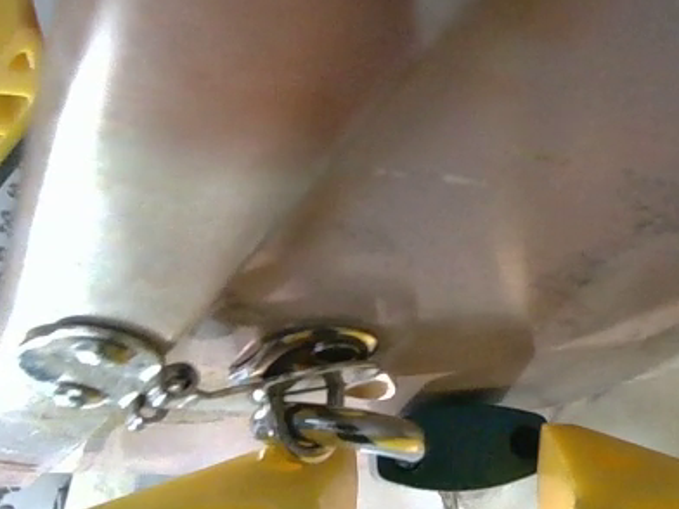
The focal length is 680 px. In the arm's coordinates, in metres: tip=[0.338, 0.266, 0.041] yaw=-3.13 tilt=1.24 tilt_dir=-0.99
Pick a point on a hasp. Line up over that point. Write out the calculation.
Hasp: pixel (89, 359)
Where the gripper would land: (448, 458)
Offset right in the image ≈ 0.013 m (as if seen from straight overhead; perspective puts the point's pixel left of the landing spot)
Offset up in the image ≈ 0.004 m
Image right, in the arm's axes = (cos(yaw), sin(yaw)) = (cos(-3.13), sin(-3.13)) = (-1.000, -0.012)
Image up, in the arm's axes = (-sin(yaw), cos(yaw)) = (0.012, -1.000)
Move = offset right * image right + offset up * image up = 0.013 * (-1.000, -0.012) + 0.004 * (0.012, -1.000) = (-0.013, -0.004) m
Target = tip + move = (0.338, 0.266) + (-0.013, -0.004) = (0.325, 0.262) m
Length of the move = sqrt((-0.013)^2 + (-0.004)^2) = 0.014 m
Lined up already (within 0.02 m)? 0.014 < 0.02, so yes
